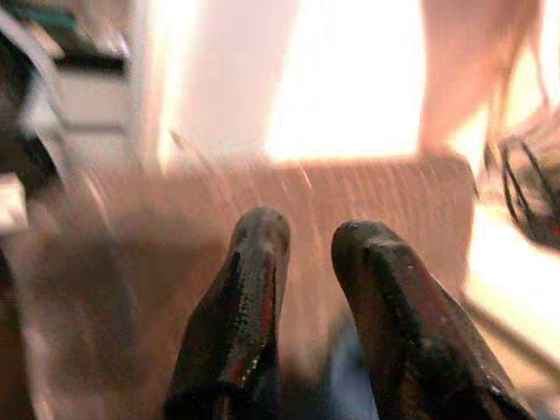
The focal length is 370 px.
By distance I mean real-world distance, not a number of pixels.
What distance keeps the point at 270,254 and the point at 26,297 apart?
0.328 feet

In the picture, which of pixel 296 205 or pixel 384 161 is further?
pixel 384 161

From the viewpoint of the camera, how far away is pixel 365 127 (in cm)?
27.1

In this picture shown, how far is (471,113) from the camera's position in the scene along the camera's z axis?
1.229ft

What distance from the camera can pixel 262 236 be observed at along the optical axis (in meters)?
0.082

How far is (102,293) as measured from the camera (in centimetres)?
12.4

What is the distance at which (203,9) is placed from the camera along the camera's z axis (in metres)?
0.260

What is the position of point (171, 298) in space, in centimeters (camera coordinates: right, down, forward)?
(-4.3, 3.5, 14.4)

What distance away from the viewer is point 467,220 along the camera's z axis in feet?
1.116

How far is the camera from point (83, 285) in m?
0.122

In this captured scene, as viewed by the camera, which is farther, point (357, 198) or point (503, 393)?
point (357, 198)

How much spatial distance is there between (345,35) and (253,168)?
10.4 cm

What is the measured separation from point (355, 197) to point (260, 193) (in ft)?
0.266

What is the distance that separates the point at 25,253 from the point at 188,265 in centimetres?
5.5

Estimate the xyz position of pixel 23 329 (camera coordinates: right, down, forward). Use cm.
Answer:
(-8.9, 4.1, 12.7)

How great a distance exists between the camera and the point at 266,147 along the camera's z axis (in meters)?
0.229

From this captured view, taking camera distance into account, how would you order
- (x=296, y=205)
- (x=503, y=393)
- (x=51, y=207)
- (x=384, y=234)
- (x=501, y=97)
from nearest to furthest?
(x=503, y=393) → (x=384, y=234) → (x=51, y=207) → (x=296, y=205) → (x=501, y=97)

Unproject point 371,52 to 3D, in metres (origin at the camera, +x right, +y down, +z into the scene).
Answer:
(0.059, -0.102, 0.238)

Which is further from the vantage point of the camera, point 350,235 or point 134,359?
point 134,359

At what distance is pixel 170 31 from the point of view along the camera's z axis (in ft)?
0.929

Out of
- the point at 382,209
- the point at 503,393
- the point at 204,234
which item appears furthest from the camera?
the point at 382,209

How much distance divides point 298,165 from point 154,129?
0.172 m

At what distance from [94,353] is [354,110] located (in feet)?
0.683
